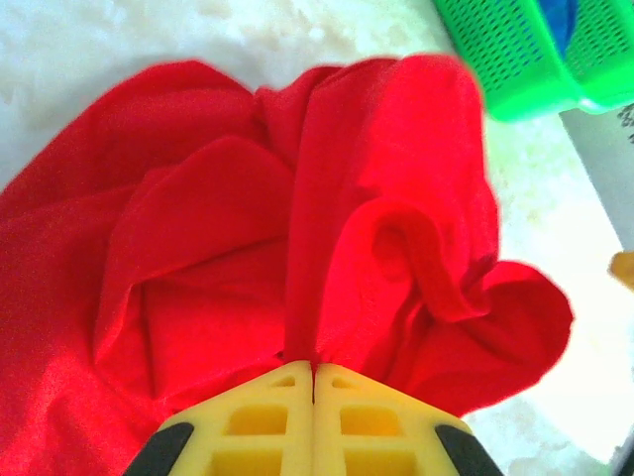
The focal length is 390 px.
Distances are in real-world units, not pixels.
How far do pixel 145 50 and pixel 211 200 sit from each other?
0.147m

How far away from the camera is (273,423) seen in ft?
0.239

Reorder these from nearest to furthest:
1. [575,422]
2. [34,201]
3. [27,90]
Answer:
[34,201]
[27,90]
[575,422]

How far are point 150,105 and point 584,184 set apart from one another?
53.7 cm

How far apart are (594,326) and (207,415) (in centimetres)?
50.0

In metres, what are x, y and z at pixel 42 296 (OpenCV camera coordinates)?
(-0.115, 0.023, 0.165)

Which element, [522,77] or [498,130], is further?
[498,130]

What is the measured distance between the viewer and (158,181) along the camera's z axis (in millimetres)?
185

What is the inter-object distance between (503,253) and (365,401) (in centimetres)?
36.3

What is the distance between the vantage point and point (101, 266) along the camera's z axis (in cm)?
18.0

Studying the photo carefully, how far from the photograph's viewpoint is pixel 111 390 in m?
0.169

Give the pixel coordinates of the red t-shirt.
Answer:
[297,227]

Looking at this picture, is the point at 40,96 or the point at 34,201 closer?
the point at 34,201

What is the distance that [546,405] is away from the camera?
35.8 cm

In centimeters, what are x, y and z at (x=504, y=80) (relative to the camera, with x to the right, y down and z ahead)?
(19.8, -16.3, 39.2)

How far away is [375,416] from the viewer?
0.072 meters

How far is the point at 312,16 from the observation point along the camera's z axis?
0.343 m

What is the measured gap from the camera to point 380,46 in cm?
37.8
